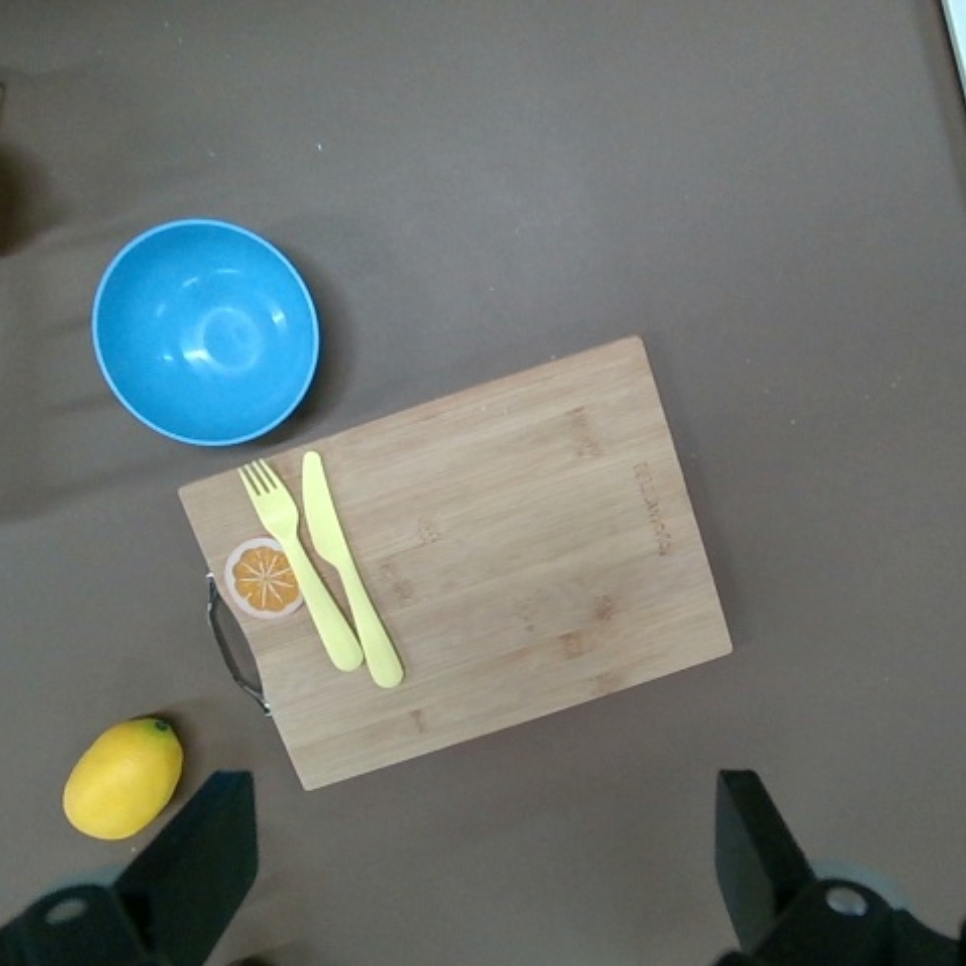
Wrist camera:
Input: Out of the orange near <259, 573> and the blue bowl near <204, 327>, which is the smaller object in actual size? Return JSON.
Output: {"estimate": "orange"}
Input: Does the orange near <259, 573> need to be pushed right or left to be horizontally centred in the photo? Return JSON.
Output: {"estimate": "right"}
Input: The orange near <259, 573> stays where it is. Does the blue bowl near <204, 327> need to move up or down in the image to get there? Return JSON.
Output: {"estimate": "down"}
